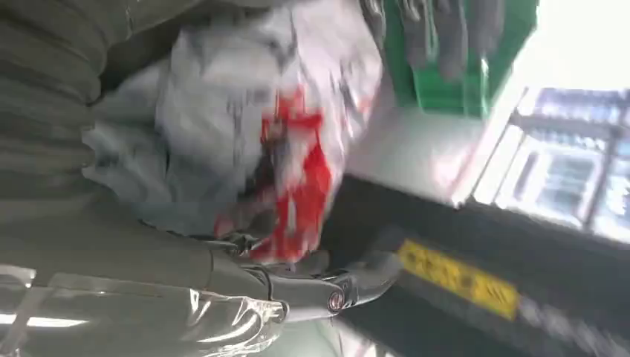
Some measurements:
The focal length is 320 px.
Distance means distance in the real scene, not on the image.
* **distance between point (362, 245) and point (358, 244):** 0.004 m.
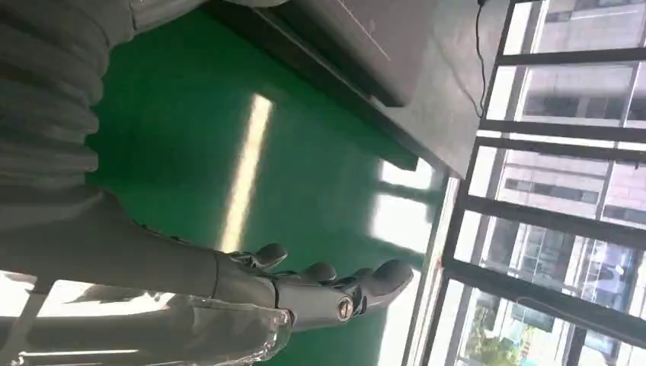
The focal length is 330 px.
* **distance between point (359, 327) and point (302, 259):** 0.238 m.
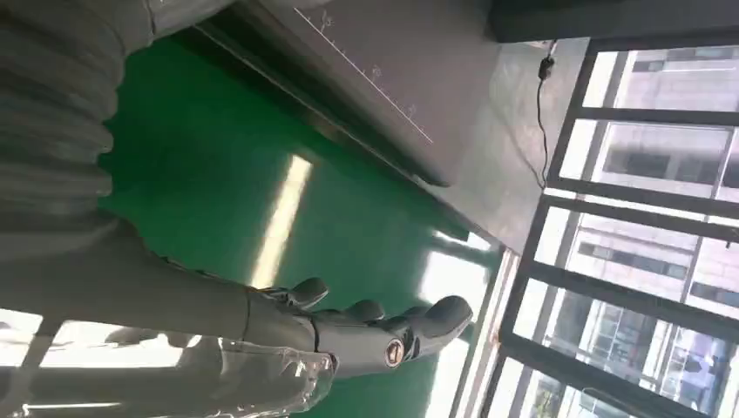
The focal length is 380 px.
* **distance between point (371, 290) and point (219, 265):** 0.204 m.
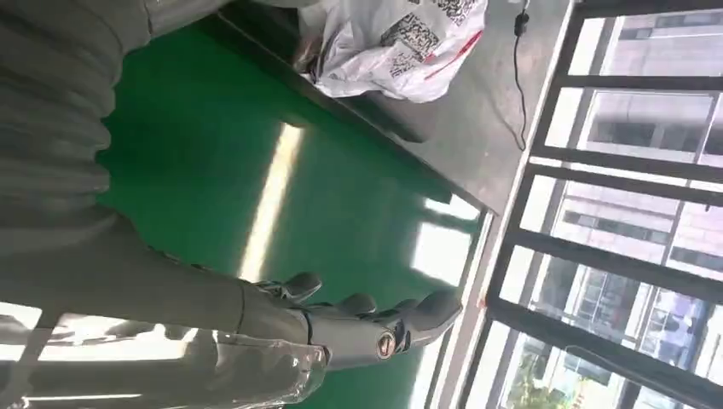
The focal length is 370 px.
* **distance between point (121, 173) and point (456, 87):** 0.359 m.
